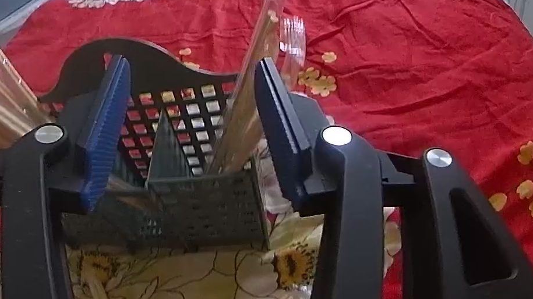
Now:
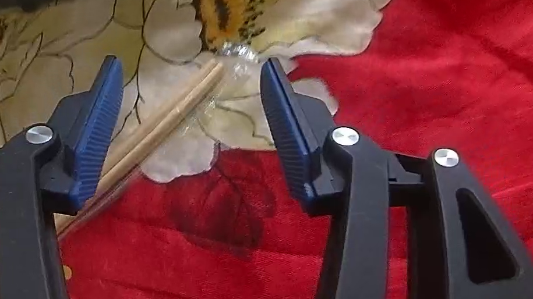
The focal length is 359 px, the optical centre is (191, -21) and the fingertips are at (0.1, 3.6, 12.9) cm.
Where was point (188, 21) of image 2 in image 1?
[269, 272]
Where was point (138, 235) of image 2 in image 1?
out of view
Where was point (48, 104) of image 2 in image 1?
out of view
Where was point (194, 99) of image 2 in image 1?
out of view
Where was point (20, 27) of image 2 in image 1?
[137, 270]
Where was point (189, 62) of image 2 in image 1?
[269, 296]
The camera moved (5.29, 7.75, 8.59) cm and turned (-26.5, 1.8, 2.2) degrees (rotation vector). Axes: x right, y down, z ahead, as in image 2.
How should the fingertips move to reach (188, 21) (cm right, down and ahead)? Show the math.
In image 1: (269, 272)
Lens distortion: too large to triangulate
Depth by eye ≈ 16.4 cm
Right of the camera = (x − centre x) × depth / focal length = (188 − 191) × 16.4 / 359 = -0.1 cm
Down from the camera = (y − centre y) × depth / focal length = (21 − (-21)) × 16.4 / 359 = 1.9 cm
Offset = (right, down, depth) − fingertips = (-0.1, 1.9, 16.4) − (0.1, 3.6, 12.9) = (-0.2, -1.7, 3.5) cm
Between the fingers? no
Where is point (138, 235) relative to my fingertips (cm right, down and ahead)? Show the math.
In image 1: out of view, so can't triangulate
Depth by eye ≈ 11.0 cm
Right of the camera ≈ -2.0 cm
Down from the camera ≈ 9.8 cm
Offset = (right, down, depth) − fingertips = (-2.0, 9.8, 11.0) − (0.1, 3.6, 12.9) = (-2.1, 6.2, -1.9) cm
Between the fingers? no
